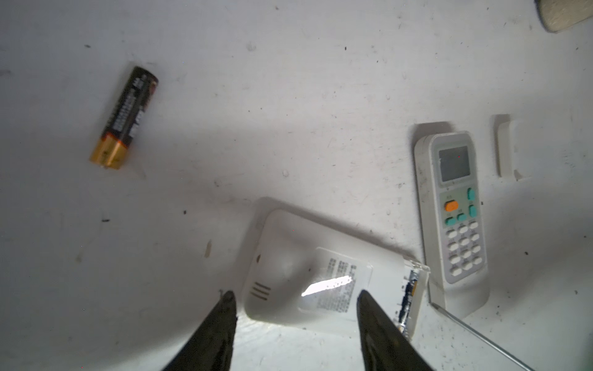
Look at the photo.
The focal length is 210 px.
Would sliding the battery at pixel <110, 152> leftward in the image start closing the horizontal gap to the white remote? no
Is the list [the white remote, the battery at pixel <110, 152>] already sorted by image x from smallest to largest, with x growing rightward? no
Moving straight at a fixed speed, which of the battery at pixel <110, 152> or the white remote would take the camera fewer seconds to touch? the battery
